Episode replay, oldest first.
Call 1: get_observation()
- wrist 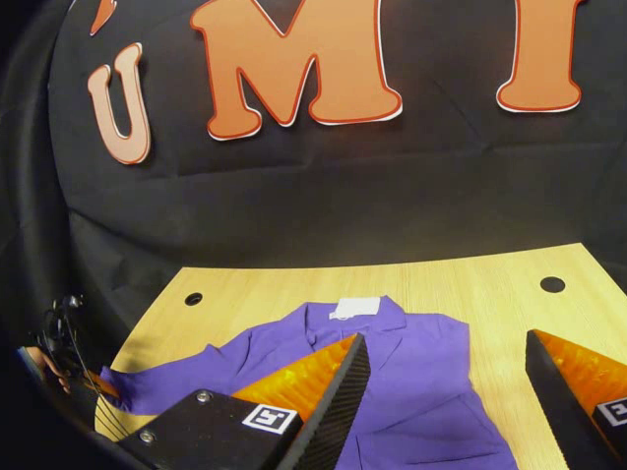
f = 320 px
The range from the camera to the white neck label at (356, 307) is 60.4cm.
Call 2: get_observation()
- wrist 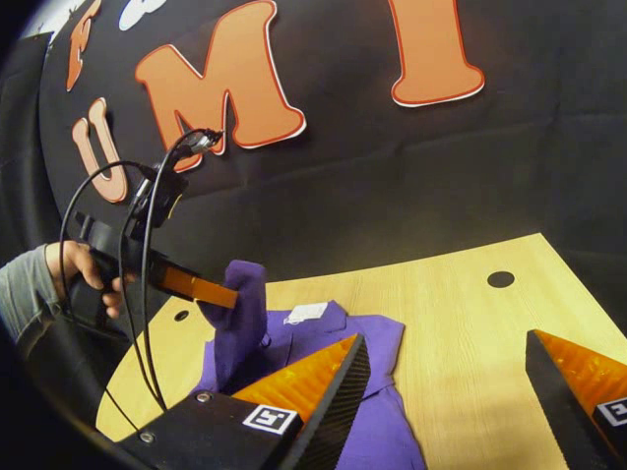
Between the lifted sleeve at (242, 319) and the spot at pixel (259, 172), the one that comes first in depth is the lifted sleeve at (242, 319).
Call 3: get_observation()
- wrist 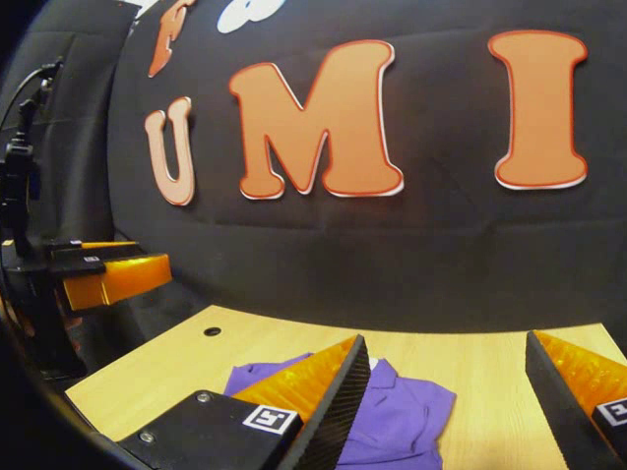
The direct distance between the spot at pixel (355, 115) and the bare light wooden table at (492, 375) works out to 57.9cm.
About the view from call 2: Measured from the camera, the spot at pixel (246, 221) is 71.0cm away.
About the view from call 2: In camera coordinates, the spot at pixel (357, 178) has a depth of 58.6cm.
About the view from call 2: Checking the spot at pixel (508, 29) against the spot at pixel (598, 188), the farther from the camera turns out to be the spot at pixel (598, 188).
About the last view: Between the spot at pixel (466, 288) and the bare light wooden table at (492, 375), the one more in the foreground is the bare light wooden table at (492, 375).
